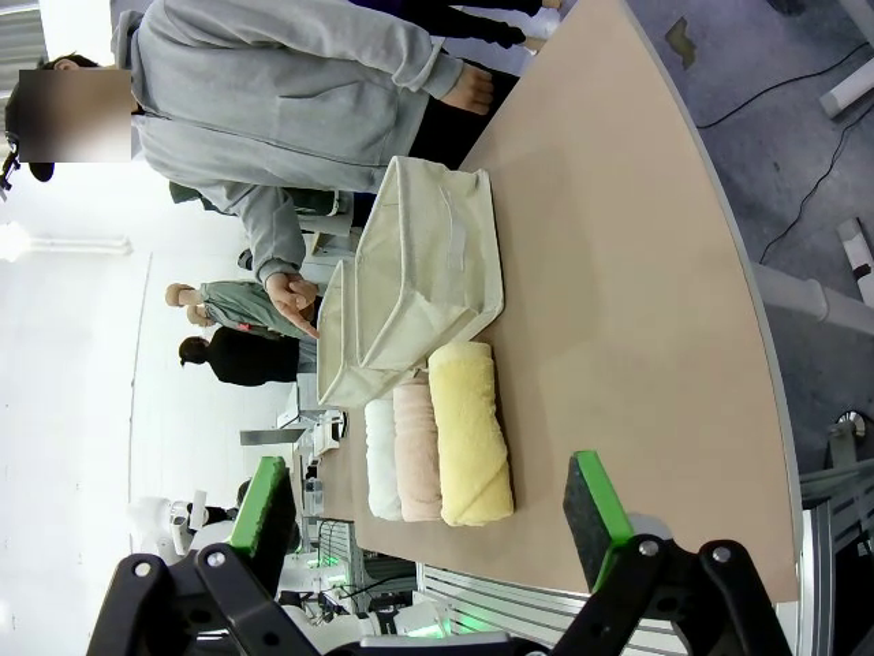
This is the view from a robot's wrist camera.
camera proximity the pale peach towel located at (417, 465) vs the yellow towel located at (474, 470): yellow towel
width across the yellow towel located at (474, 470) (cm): 7
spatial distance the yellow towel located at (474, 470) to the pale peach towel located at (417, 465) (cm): 18
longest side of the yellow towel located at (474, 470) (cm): 21
